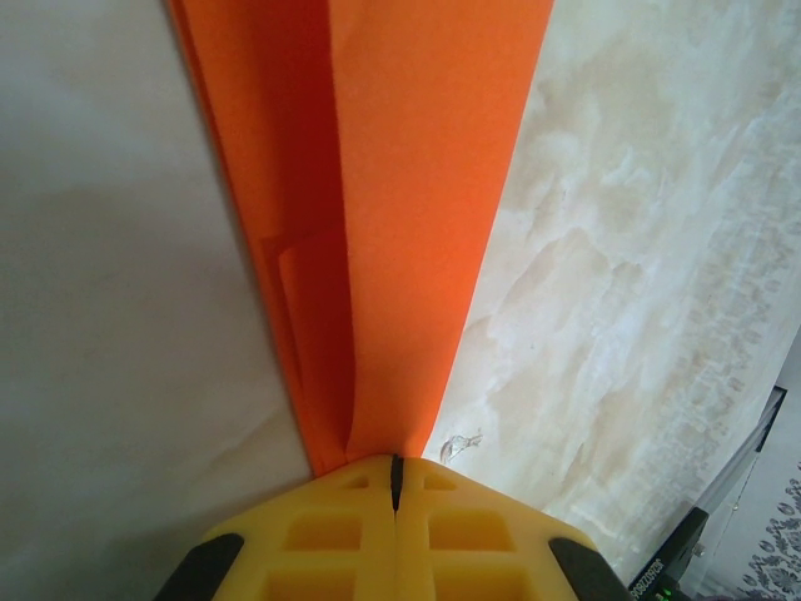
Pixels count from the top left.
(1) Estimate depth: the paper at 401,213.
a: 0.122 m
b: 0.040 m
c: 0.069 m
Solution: c: 0.069 m
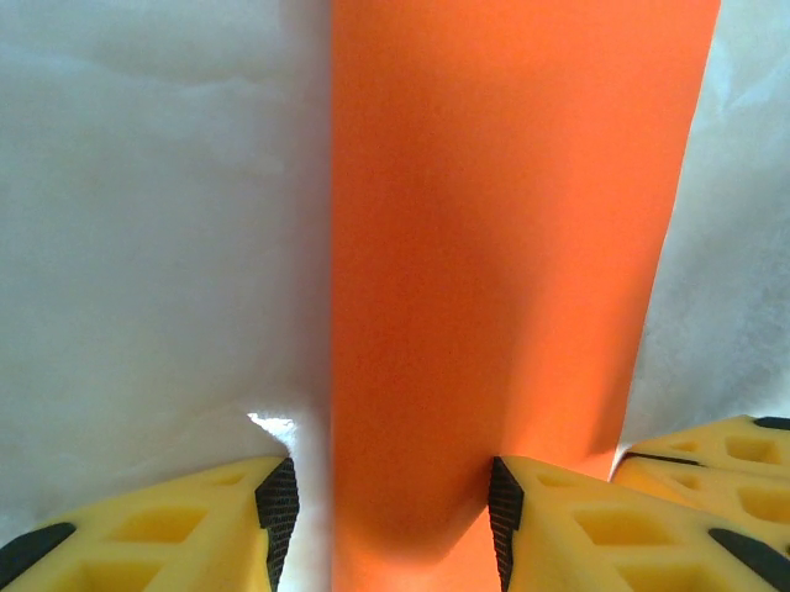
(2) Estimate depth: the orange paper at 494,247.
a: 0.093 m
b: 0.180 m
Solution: a: 0.093 m
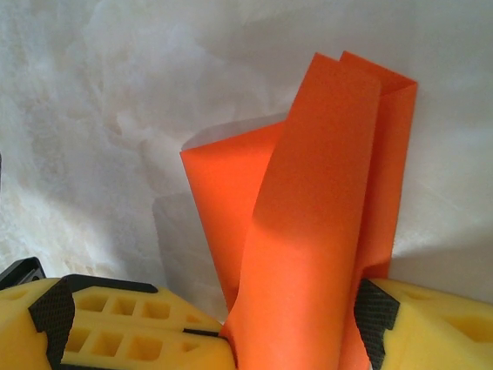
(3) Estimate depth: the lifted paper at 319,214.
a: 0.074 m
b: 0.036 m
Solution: a: 0.074 m
